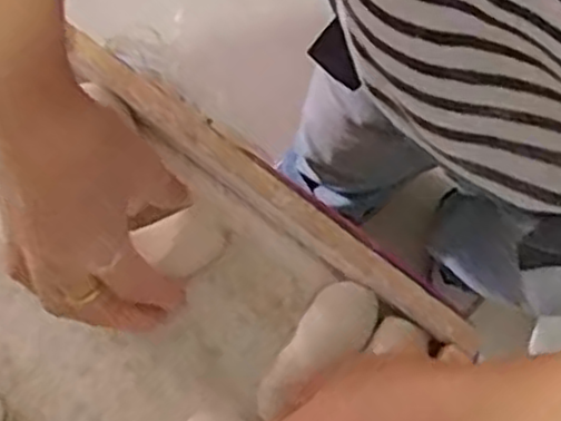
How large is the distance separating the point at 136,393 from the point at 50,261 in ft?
0.38

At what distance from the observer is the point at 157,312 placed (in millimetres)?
461

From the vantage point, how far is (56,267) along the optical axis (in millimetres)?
407

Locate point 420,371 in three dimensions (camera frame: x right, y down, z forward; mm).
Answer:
(63, 72, 359)

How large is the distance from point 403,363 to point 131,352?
18.5 cm

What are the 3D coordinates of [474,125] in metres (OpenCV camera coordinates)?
(0.081, -0.036, 0.330)

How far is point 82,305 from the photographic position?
1.413 ft

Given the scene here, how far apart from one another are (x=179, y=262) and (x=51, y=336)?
93 millimetres

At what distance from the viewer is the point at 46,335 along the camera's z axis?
493 millimetres

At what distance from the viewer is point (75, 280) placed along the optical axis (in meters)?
0.41

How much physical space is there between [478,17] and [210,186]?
262 mm

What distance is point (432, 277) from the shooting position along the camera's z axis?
120.4cm

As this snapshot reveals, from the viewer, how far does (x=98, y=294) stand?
429mm

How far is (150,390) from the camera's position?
48.0cm

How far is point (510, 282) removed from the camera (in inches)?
32.23

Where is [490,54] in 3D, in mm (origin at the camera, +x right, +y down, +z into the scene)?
(78, -58, 292)
